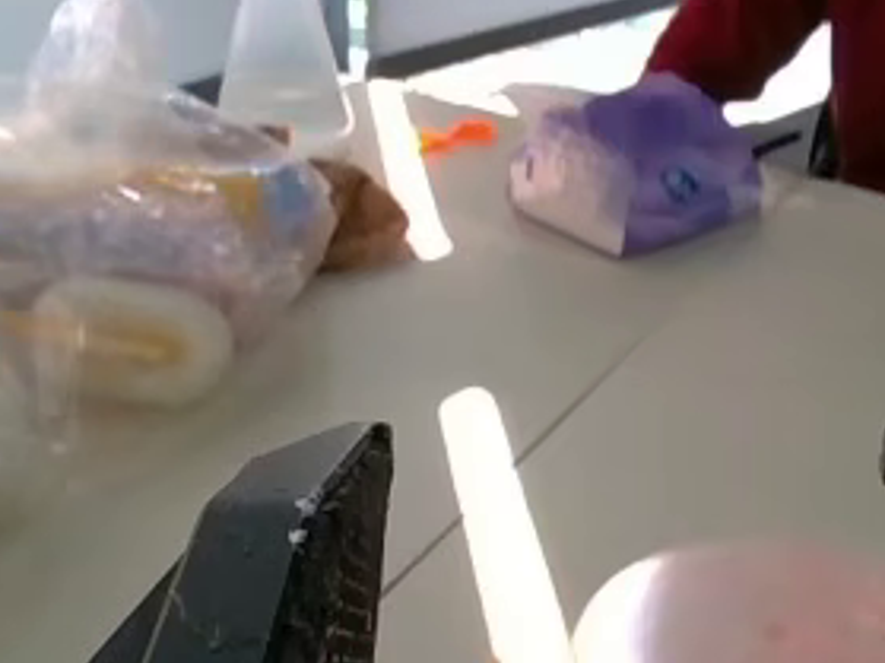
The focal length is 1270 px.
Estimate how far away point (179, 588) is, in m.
0.071
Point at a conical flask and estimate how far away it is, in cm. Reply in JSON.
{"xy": [283, 11], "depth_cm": 77.5}
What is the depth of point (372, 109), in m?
0.886
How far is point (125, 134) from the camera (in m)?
0.577
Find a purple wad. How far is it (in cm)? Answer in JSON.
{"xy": [620, 166], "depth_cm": 68.5}
